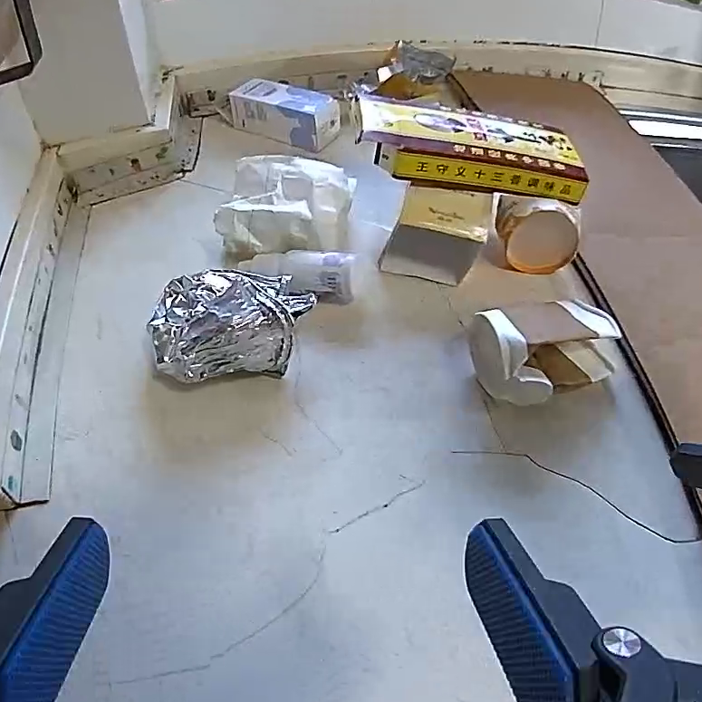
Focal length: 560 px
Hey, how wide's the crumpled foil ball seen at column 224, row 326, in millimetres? 55mm wide.
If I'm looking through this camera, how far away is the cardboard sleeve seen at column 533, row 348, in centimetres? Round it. The camera is 25cm from the cardboard sleeve seen at column 533, row 348.
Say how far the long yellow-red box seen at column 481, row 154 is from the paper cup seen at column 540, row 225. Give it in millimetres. About 54mm apart.
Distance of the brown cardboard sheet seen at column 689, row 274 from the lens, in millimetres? The brown cardboard sheet seen at column 689, row 274 sits about 303mm away.
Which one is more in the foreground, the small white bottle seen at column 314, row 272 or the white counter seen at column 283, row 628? The white counter is nearer.
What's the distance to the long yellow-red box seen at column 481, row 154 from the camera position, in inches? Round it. Approximately 11in.
